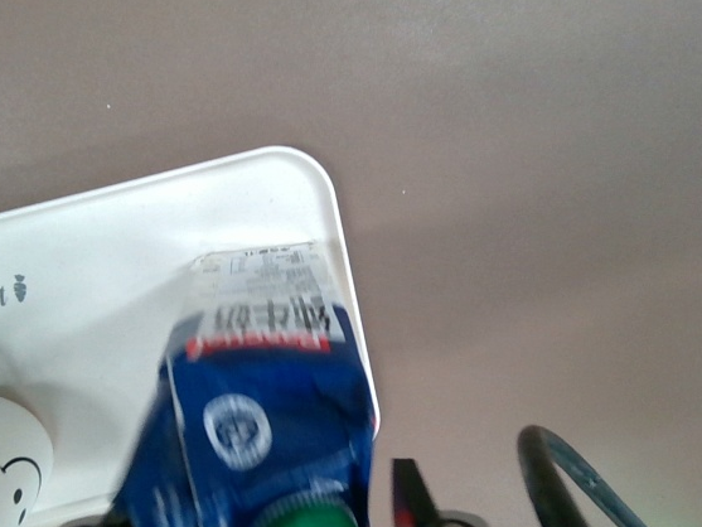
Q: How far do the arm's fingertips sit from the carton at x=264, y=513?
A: roughly 5.1 centimetres
